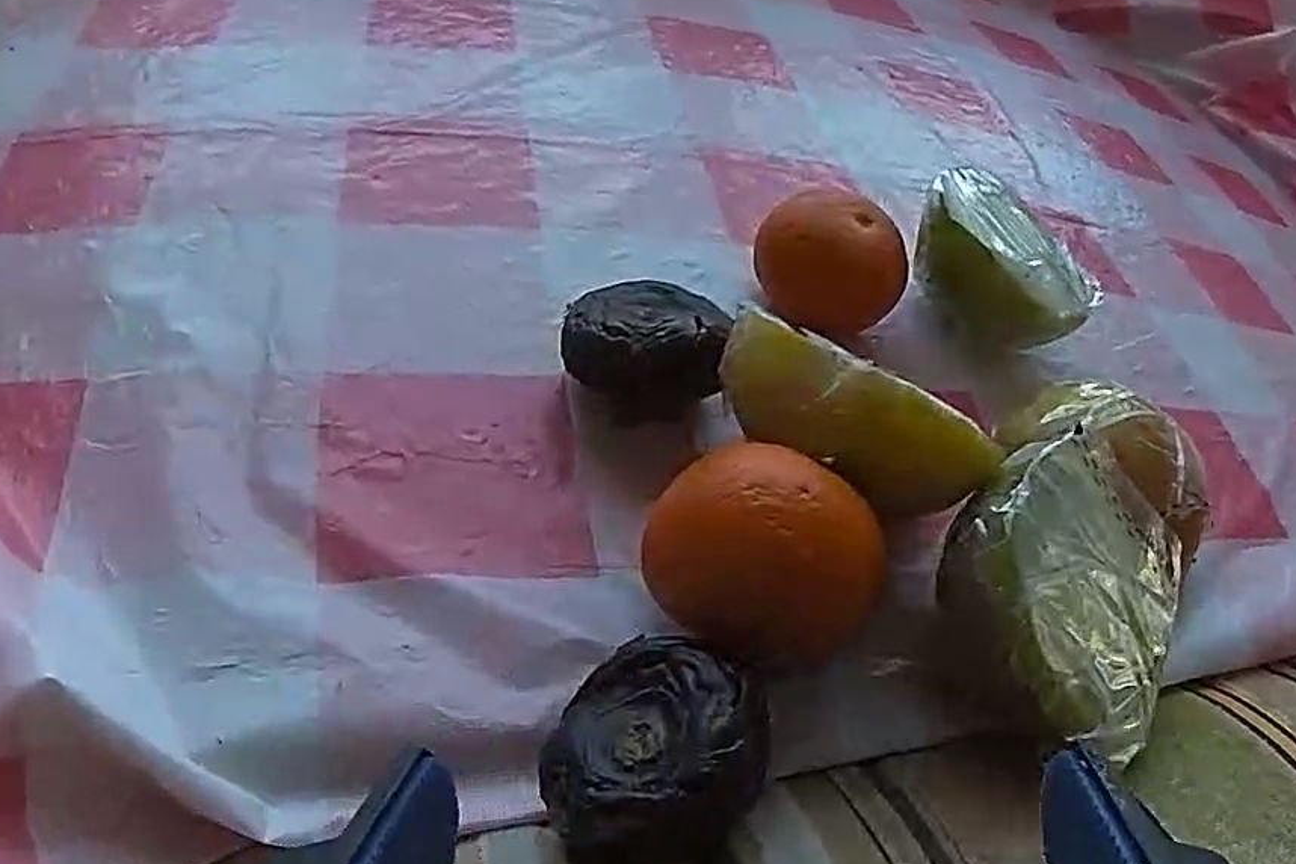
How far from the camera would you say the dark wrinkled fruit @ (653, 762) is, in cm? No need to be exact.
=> 14 centimeters
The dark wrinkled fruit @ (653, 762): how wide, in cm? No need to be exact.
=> 4 centimeters
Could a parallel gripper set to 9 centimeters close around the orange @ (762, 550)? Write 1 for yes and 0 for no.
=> 1
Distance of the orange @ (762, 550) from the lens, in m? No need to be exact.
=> 0.15 meters
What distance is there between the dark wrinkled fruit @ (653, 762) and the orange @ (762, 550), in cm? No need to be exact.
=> 4 centimeters
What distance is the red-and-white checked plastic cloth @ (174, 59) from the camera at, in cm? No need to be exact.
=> 24 centimeters
